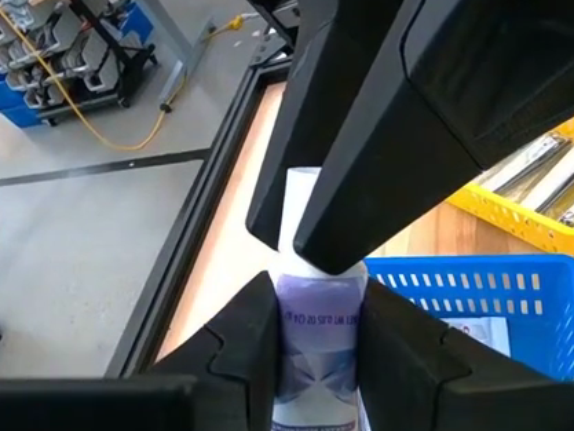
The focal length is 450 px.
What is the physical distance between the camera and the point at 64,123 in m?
3.157

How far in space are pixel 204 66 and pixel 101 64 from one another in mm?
627

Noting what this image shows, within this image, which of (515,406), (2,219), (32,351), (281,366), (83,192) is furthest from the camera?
(2,219)

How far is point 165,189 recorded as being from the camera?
208.6cm

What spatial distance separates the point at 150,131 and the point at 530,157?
241.0cm

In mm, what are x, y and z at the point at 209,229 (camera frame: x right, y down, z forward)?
(-77, 14, 444)

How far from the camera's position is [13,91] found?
3146 mm

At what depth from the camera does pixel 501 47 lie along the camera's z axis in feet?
0.254

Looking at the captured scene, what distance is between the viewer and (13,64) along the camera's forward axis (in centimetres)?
278.5

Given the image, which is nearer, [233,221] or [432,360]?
[432,360]

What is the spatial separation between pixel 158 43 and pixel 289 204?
10.950ft

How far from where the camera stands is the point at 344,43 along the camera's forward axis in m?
0.103

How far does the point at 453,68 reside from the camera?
7.5cm

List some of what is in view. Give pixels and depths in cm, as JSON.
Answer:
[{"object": "small white plastic toothpaste tube", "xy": [320, 344], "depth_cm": 8.7}, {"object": "blue slotted plastic bin", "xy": [487, 303], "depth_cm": 26.1}]

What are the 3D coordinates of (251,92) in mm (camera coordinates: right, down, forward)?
(-43, -146, 530)

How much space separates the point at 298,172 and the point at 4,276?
2.671m

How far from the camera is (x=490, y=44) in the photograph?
7.6cm

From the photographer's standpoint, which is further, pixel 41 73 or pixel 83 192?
pixel 41 73
